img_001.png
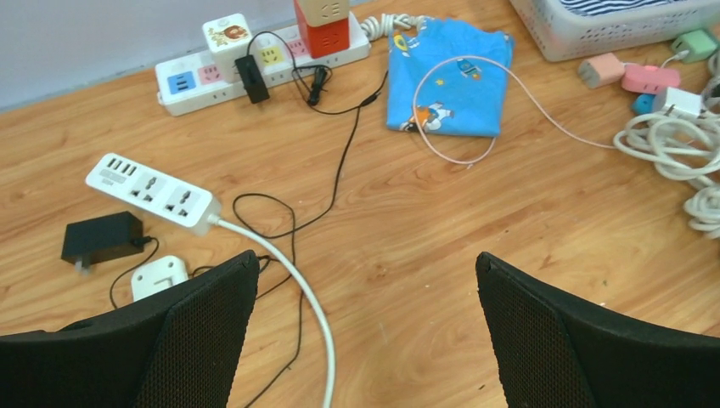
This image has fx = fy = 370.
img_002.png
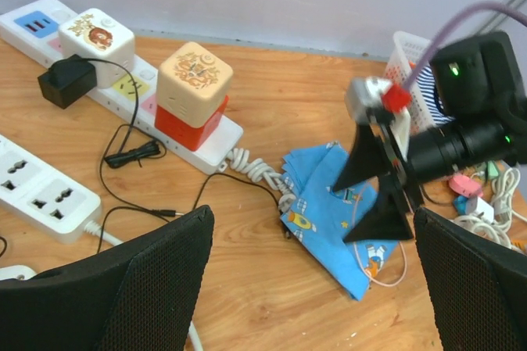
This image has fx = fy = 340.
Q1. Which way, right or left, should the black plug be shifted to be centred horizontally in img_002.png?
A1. right

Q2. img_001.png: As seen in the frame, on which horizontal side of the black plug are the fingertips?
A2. right

